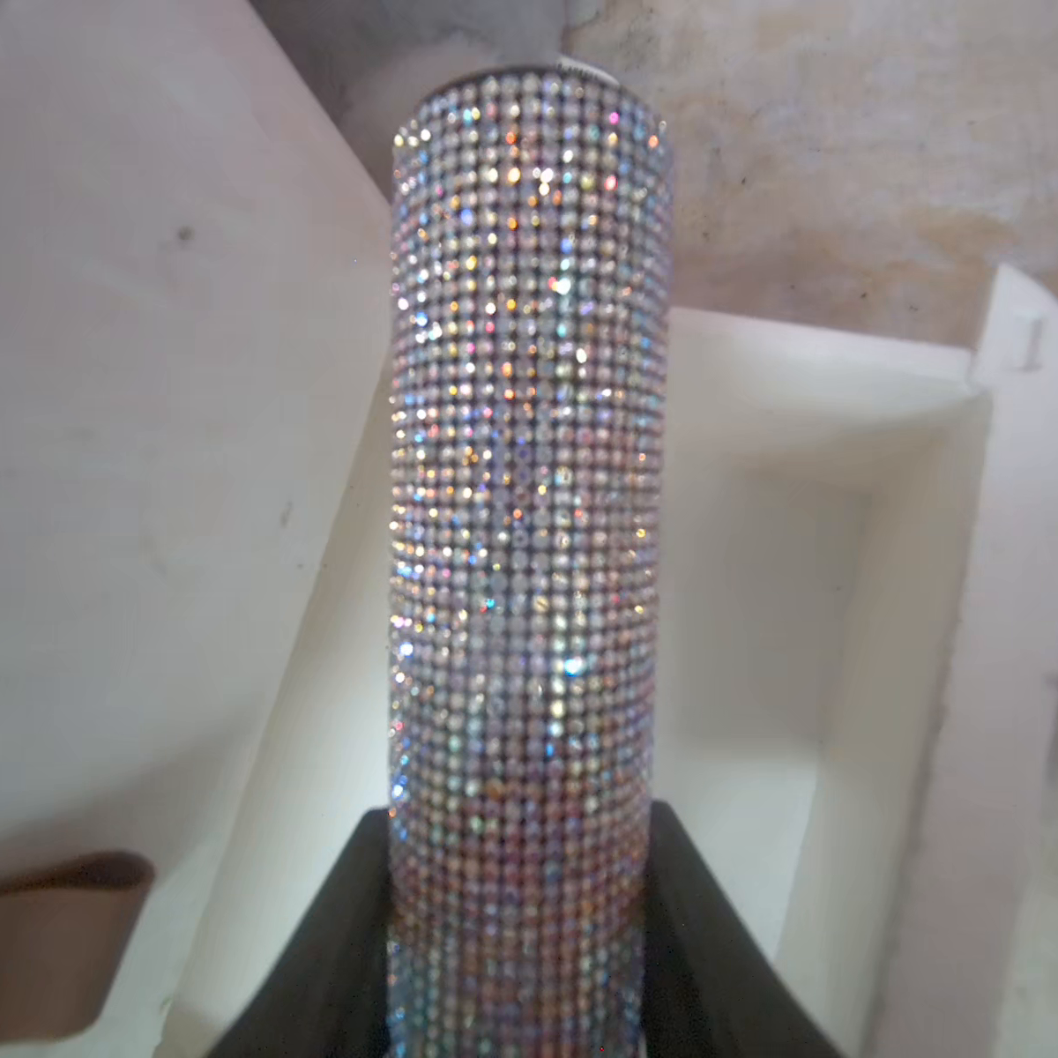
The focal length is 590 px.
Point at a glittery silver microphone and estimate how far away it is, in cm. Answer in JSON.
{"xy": [532, 156], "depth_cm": 6.8}
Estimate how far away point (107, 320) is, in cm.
7.9
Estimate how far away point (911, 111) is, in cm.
18.4
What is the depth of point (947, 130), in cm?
17.9
